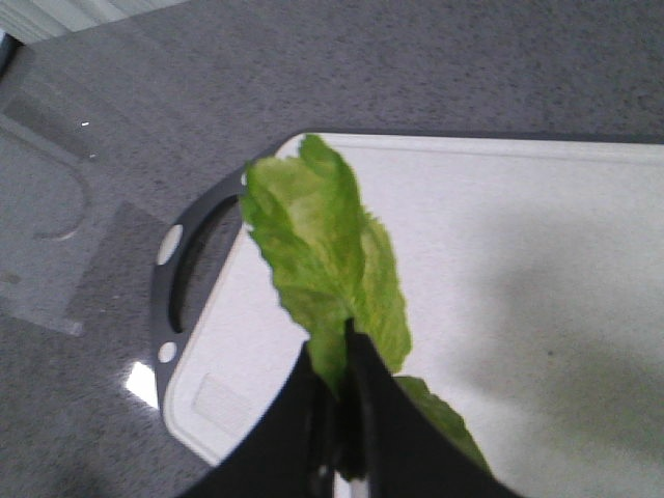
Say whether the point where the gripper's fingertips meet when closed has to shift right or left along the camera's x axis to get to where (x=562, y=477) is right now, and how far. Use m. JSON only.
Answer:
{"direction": "right", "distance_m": 0.091}

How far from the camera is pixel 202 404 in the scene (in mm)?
335

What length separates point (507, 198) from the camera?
0.277 meters

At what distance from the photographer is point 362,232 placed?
125 millimetres

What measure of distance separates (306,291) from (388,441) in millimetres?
47

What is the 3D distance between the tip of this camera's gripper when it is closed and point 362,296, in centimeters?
2.0

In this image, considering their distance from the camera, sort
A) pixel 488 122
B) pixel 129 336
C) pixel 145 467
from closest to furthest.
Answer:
pixel 488 122 < pixel 145 467 < pixel 129 336

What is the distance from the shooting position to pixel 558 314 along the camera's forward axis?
23.4 cm

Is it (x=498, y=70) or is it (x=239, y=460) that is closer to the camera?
(x=239, y=460)

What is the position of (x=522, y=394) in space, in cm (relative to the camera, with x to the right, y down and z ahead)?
(8.6, 7.0, 22.8)

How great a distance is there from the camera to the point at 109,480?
0.360 metres

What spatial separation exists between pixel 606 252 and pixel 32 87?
0.923 metres

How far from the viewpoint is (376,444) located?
7.2cm

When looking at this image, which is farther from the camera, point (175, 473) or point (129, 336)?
point (129, 336)

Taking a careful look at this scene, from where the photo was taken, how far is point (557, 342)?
0.229 m

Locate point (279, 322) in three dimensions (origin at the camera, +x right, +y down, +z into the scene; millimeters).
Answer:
(-32, 55, 329)

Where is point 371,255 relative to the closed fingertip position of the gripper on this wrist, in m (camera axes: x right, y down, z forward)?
(0.008, -0.027, 0.012)

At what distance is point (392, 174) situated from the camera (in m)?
0.331

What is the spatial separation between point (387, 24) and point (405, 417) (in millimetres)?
389

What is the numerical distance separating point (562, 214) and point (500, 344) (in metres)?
0.073

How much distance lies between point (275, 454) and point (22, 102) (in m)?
0.975

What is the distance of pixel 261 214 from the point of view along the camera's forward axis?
115 millimetres

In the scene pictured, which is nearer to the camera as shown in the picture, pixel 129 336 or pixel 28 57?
pixel 129 336

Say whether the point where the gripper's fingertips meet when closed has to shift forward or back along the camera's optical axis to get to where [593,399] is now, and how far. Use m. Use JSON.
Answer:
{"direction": "forward", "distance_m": 0.095}

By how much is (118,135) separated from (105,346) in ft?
0.905

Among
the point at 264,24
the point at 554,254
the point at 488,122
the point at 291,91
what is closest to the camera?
the point at 554,254

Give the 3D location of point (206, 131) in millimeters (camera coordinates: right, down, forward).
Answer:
(-118, -103, 498)
